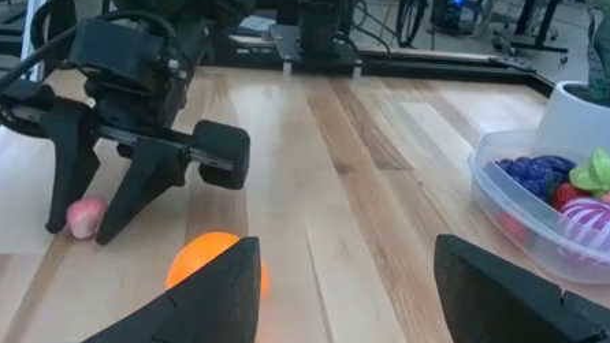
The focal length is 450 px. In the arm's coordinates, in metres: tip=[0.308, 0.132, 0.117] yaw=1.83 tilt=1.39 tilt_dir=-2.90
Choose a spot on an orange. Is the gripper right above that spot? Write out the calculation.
Orange: pixel (209, 241)
Spot straight below the gripper: below the picture
Gap right in the picture ~ -0.052 m
Gap up in the picture ~ 0.105 m
Picture right, in the arm's axes = (cos(yaw), sin(yaw)) = (cos(1.83), sin(1.83)) = (-0.256, 0.967)
Picture up, in the arm's axes = (-sin(yaw), cos(yaw)) = (-0.967, -0.256)
Move = gap right * picture right + gap up * picture up = -0.052 * (-0.256, 0.967) + 0.105 * (-0.967, -0.256) = (-0.088, -0.077) m
New position = tip + move = (0.308, 0.132) + (-0.088, -0.077) = (0.220, 0.055) m
Distance to move = sqrt((-0.088)**2 + (-0.077)**2) = 0.117 m
Lined up (within 0.02 m)? 0.117 >= 0.02, so no
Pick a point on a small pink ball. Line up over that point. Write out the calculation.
Small pink ball: pixel (88, 209)
Spot straight below the gripper: below the picture
Gap right in the picture ~ -0.140 m
Gap up in the picture ~ 0.154 m
Picture right, in the arm's axes = (cos(yaw), sin(yaw)) = (cos(1.83), sin(1.83)) = (-0.256, 0.967)
Picture up, in the arm's axes = (-sin(yaw), cos(yaw)) = (-0.967, -0.256)
Move = gap right * picture right + gap up * picture up = -0.140 * (-0.256, 0.967) + 0.154 * (-0.967, -0.256) = (-0.113, -0.175) m
New position = tip + move = (0.308, 0.132) + (-0.113, -0.175) = (0.195, -0.043) m
Distance to move = sqrt((-0.113)**2 + (-0.175)**2) = 0.208 m
Lined up to begin with (within 0.02 m)? 0.208 >= 0.02, so no
